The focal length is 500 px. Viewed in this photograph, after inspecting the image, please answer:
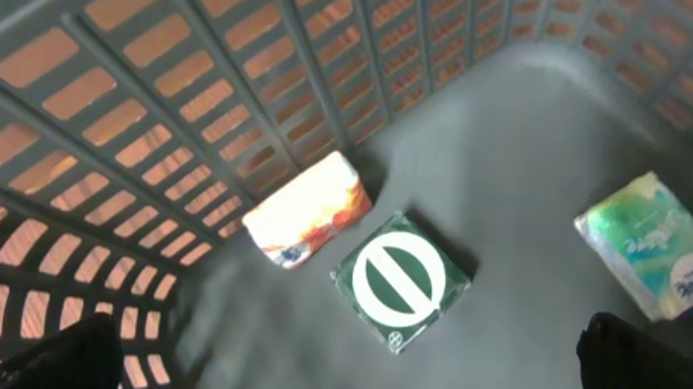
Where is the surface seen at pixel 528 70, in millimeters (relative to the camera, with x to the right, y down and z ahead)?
(134, -91, 359)

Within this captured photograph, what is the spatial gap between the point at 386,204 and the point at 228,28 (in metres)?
0.176

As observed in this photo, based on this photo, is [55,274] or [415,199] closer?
[55,274]

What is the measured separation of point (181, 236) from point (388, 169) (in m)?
0.145

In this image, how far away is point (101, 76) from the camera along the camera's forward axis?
0.615 feet

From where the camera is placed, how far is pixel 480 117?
1.157 feet

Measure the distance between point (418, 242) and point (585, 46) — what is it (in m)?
0.183

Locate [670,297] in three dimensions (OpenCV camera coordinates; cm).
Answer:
(17.9, 5.6, 27.3)

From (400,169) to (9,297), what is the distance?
237 millimetres

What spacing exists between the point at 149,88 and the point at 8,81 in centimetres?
5.2

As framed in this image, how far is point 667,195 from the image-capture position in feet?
0.958

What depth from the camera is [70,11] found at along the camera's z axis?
16.0 centimetres

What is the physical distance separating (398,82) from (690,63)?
0.556ft

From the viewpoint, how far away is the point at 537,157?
33.8cm

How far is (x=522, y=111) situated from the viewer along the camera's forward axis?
1.147 feet

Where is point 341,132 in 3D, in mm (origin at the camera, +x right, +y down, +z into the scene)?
(-3, -40, 321)

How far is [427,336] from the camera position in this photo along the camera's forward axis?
1.031 feet

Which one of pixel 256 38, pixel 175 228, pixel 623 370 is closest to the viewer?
pixel 623 370

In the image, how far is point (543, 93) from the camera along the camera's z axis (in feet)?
1.155

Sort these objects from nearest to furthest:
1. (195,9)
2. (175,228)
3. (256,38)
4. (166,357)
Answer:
(195,9) → (256,38) → (175,228) → (166,357)

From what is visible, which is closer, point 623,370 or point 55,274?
point 623,370

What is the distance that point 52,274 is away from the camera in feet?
0.795

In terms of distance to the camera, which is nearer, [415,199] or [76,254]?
[76,254]
